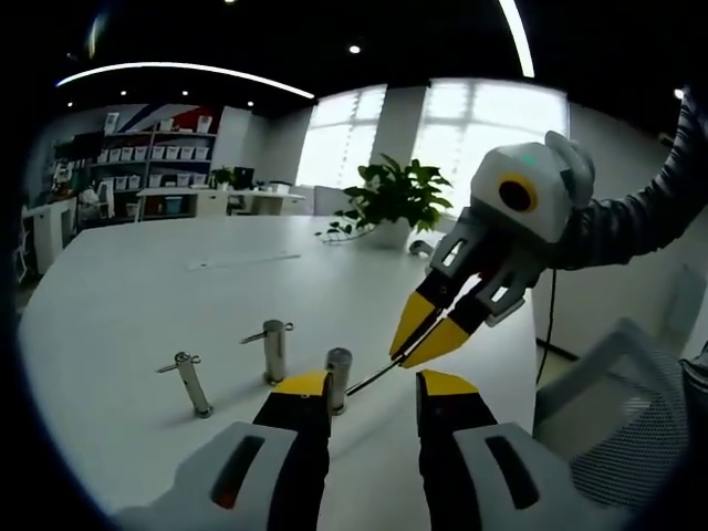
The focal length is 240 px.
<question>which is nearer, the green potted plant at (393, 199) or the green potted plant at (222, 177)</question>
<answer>the green potted plant at (393, 199)</answer>
